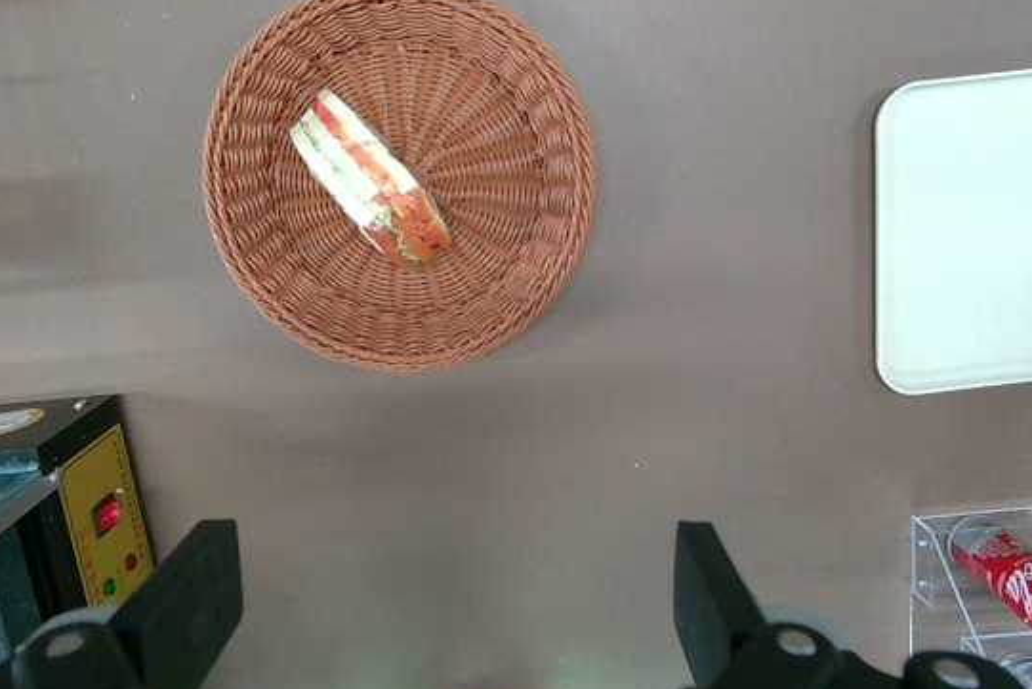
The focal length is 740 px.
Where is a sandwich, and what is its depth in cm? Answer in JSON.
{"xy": [372, 176], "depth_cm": 49.5}
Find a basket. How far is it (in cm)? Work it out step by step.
Pixel: (268, 266)
Edges: (203, 174), (596, 174)
Apparent size = 596 − 203 = 393 px
Real size ≈ 29.4 cm
Distance = focal length × real size ÷ apparent size = 740 × 29.4 ÷ 393 = 55.4 cm
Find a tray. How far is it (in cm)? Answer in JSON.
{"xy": [1008, 231], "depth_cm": 62.2}
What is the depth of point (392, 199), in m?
0.485
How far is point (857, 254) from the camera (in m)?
0.627
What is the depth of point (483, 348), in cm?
58.1
